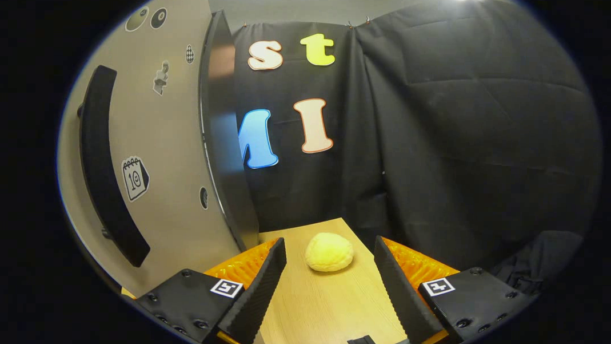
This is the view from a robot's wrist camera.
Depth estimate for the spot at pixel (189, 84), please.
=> 23.7 cm.
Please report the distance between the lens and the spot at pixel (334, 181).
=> 94.1 cm.
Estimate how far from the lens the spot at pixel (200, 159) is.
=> 29.4 cm.
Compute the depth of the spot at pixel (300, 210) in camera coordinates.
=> 93.2 cm.
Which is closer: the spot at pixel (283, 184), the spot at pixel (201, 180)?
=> The spot at pixel (201, 180).
